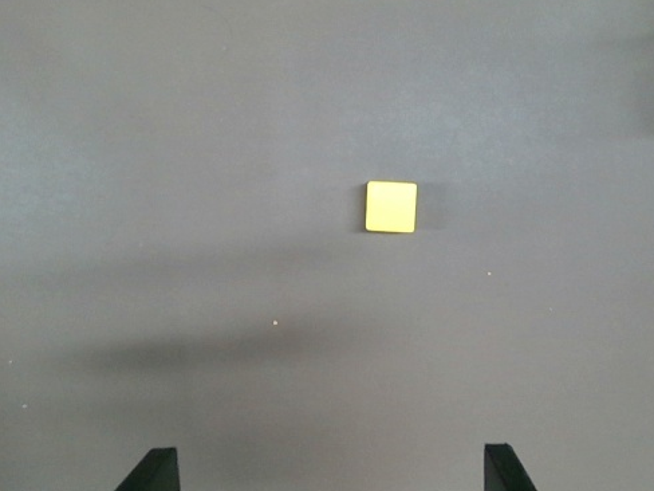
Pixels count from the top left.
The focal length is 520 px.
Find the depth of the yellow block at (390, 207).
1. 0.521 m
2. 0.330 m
1. 0.521 m
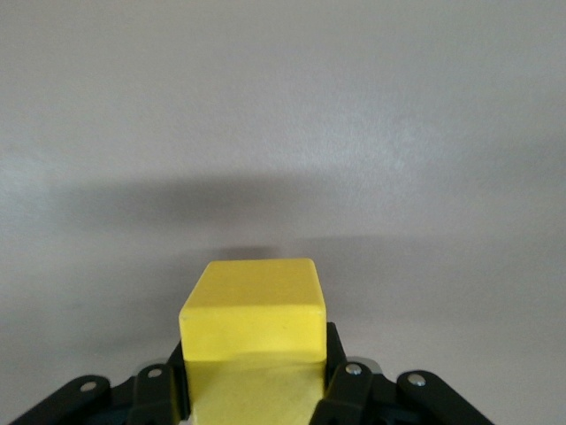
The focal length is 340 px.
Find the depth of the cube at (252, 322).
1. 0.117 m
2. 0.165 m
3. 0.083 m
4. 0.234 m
1. 0.117 m
